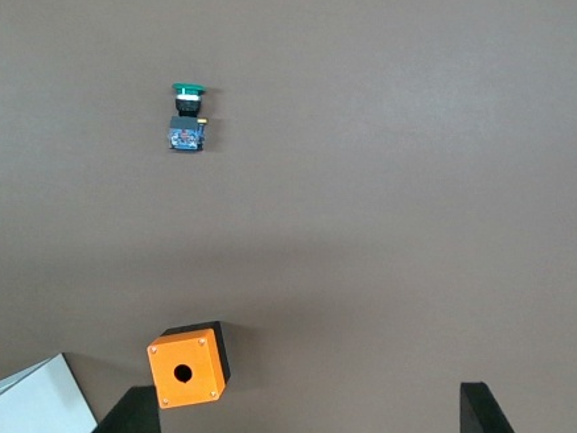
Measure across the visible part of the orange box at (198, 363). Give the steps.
Actual size ≈ 8.7 cm
Edges: (152, 371), (226, 359)
Size in pixels = sqrt((226 - 152)^2 + (371 - 359)^2) = 75 px
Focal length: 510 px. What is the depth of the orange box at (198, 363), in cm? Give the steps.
Depth = focal length * actual size / size in pixels = 510 * 8.7 / 75 = 59.2 cm
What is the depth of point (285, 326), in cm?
65.6
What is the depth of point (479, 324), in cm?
65.0
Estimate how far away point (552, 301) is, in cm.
64.5
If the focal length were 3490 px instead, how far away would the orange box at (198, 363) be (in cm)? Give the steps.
Depth = focal length * actual size / size in pixels = 3490 * 8.7 / 75 = 404.8 cm
